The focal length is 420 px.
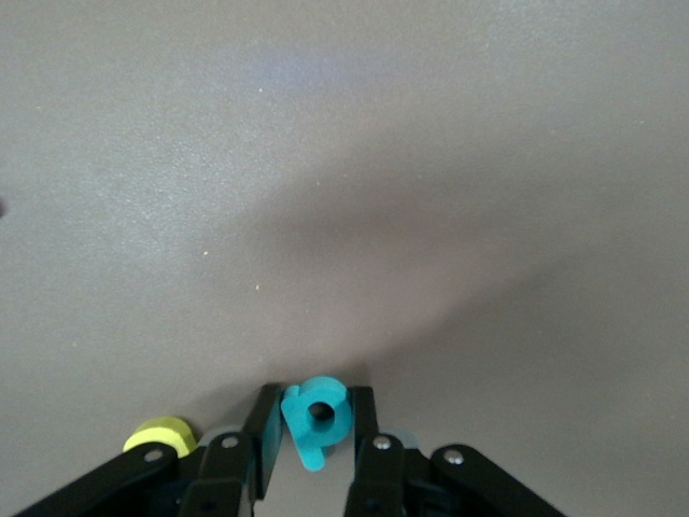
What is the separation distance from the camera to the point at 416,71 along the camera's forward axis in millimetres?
142

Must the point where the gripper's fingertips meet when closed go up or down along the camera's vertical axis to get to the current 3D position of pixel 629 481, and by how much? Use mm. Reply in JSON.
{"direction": "down", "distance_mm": 29}

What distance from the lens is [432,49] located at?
5.57 inches

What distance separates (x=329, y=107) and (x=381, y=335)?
0.084 m

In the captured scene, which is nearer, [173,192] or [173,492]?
[173,492]

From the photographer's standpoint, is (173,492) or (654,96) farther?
(654,96)

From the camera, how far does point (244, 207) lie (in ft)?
0.483

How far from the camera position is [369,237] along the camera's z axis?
0.491ft

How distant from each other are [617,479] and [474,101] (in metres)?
0.158

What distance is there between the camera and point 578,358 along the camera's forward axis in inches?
6.23

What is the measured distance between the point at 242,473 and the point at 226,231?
0.261 feet

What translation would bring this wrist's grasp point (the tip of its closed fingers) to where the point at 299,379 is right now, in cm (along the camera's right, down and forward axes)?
(-0.7, -1.5, -0.7)

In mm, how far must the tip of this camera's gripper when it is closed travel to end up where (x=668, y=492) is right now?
144

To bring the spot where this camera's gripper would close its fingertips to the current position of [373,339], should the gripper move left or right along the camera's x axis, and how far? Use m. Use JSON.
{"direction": "right", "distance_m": 0.020}

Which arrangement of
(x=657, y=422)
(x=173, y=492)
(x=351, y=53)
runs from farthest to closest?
(x=657, y=422) > (x=351, y=53) > (x=173, y=492)

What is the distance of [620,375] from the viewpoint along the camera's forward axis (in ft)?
0.524

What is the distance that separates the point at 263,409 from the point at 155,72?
11.9cm

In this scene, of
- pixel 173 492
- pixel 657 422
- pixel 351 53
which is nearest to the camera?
pixel 173 492

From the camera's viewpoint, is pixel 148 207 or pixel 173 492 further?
pixel 148 207

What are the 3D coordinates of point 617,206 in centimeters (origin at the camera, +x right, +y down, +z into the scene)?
(9.9, -2.0, 15.1)

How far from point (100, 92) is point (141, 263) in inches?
2.36

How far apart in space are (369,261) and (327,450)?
0.248ft

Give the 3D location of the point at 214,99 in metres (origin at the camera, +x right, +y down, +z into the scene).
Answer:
(-0.045, -0.055, 0.142)

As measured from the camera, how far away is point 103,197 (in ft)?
0.477

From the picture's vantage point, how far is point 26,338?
152 mm

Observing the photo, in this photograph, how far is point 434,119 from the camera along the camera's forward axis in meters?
0.145

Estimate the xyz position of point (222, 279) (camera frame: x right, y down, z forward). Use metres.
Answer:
(-0.045, 0.007, 0.151)
